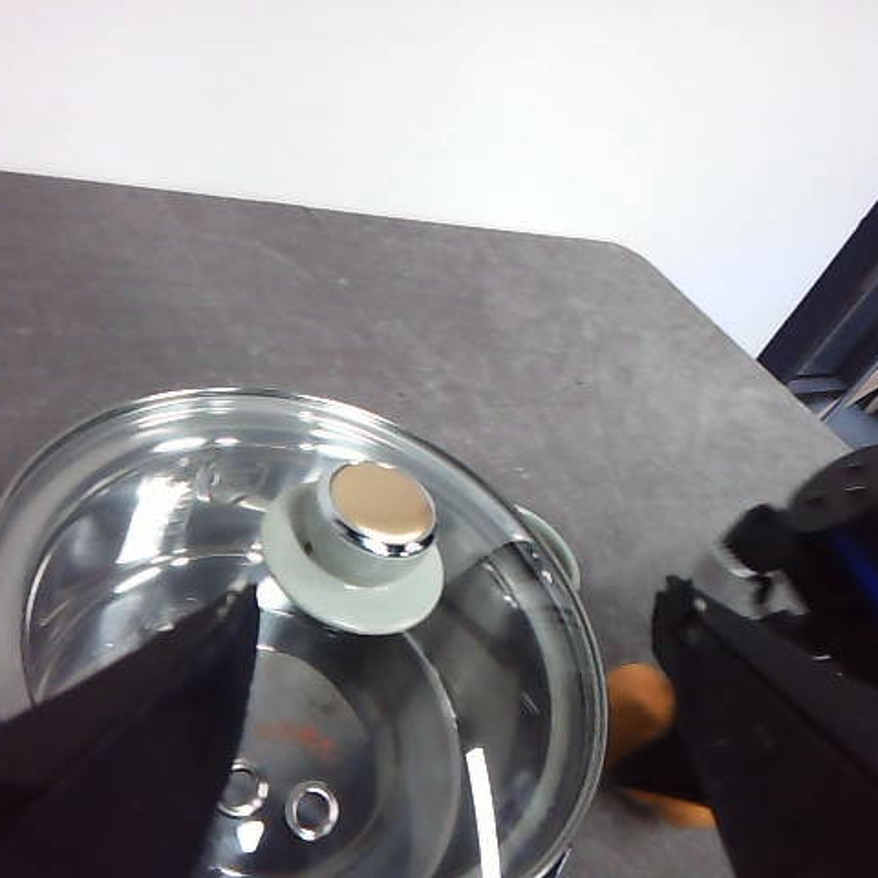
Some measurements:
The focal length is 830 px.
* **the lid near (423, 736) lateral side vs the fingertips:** left
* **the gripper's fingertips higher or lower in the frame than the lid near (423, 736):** higher
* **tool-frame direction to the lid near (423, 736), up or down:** down
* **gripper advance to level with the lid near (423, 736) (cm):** 22.1
